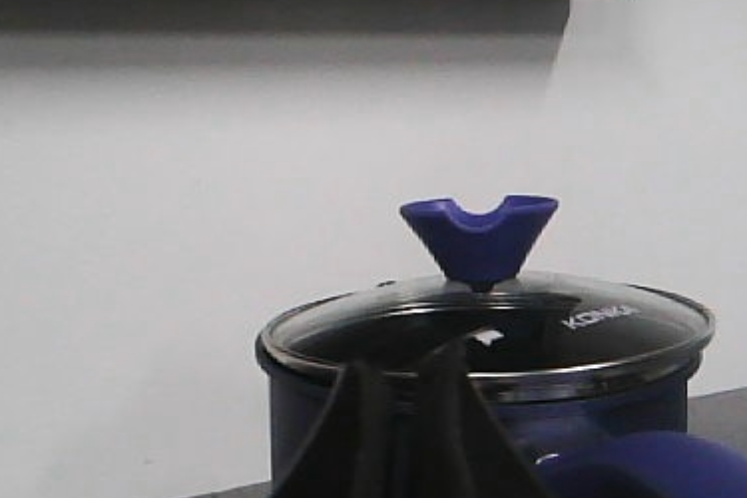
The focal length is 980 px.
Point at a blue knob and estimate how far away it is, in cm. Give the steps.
Pixel: (479, 251)
Opposite edges: (479, 213), (482, 287)
Size in pixels = sqrt((482 - 479)**2 + (287 - 213)**2) = 74 px
Real size ~ 2.8 cm
Depth = focal length * real size / size in pixels = 980 * 2.8 / 74 = 37.1 cm
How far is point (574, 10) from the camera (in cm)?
69.6
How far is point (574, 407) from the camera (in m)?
0.301
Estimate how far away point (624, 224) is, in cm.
72.2
